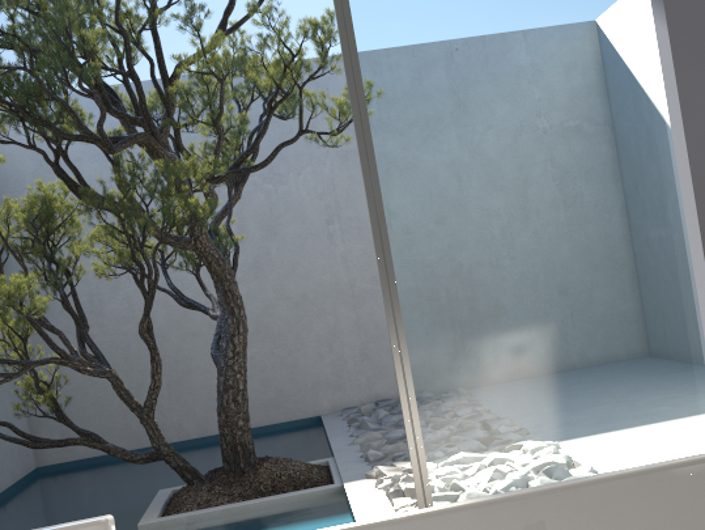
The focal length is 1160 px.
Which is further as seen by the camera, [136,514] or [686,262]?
[136,514]

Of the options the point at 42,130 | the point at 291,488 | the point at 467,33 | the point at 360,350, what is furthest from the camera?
the point at 360,350

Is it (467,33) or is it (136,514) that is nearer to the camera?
(467,33)

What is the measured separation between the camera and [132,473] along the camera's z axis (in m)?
7.98

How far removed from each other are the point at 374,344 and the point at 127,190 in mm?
3774

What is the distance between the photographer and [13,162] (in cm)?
898

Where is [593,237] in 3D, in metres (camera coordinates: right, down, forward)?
(0.69, -0.08, 3.27)

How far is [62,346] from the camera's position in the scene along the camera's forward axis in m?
8.95

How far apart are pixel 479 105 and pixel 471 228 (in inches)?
13.7

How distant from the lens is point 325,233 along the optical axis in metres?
9.10

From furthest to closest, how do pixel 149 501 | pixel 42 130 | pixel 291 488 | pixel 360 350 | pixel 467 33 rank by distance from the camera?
pixel 360 350
pixel 149 501
pixel 291 488
pixel 42 130
pixel 467 33

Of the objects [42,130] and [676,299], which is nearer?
[676,299]

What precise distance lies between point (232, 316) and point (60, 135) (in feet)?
4.26

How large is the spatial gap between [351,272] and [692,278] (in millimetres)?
5899

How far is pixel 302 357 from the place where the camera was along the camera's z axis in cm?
907

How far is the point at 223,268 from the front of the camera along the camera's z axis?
6.18m

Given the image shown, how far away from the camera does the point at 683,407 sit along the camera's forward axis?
327 centimetres

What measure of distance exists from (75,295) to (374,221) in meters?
3.61

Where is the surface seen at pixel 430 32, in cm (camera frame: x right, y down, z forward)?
(22, -65, 326)

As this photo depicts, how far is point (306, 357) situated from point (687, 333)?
596cm

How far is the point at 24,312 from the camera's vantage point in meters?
5.35

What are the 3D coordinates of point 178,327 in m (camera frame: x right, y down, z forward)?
(-1.32, 0.48, 9.01)

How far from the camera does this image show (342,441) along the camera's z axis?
24.0 feet
